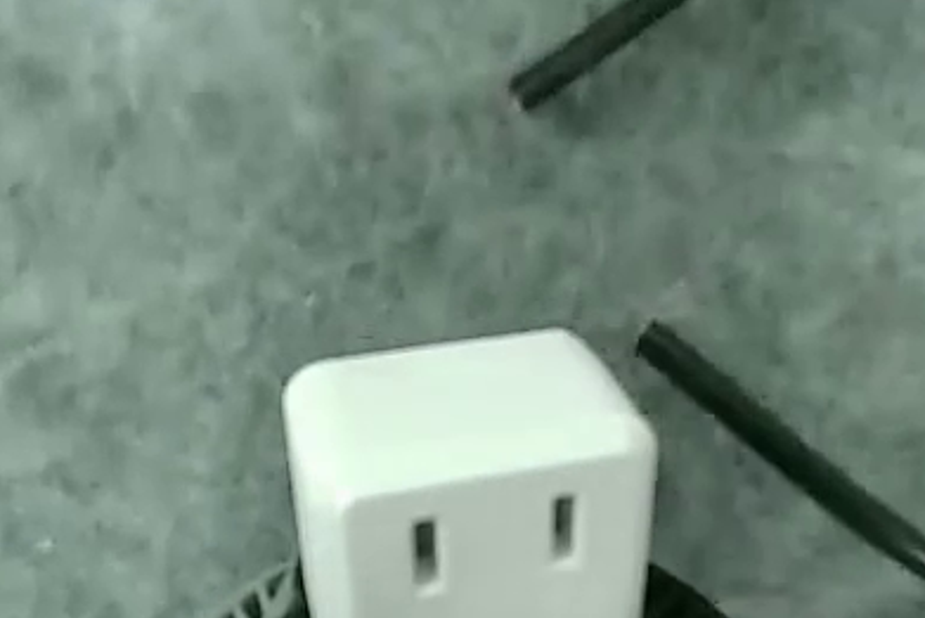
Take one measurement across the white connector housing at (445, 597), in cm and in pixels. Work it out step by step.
Physical size ≈ 3.1 cm
Edge pixels: (314, 615), (644, 570)
Size in pixels = √((644 - 314)² + (615 - 570)²) = 333 px
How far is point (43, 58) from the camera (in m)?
0.11
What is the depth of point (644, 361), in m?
0.12
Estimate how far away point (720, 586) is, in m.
0.13
